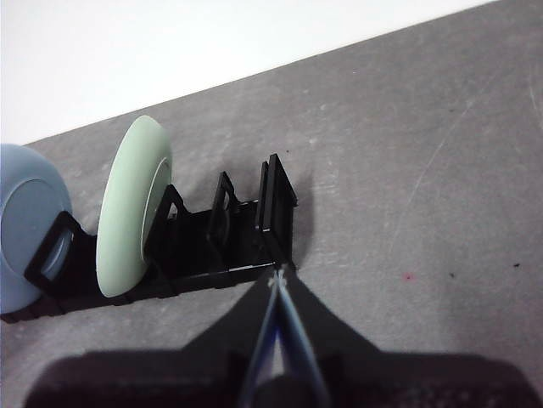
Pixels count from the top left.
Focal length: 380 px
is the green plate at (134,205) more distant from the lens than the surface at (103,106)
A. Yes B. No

B. No

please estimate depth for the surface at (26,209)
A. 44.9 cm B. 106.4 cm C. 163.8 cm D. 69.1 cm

A. 44.9 cm

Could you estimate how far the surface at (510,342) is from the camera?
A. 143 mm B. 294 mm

B. 294 mm

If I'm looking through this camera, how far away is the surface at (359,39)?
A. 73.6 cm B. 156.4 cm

A. 73.6 cm

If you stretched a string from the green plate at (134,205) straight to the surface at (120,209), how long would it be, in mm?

16 mm

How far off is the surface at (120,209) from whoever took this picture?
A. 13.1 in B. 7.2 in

A. 13.1 in

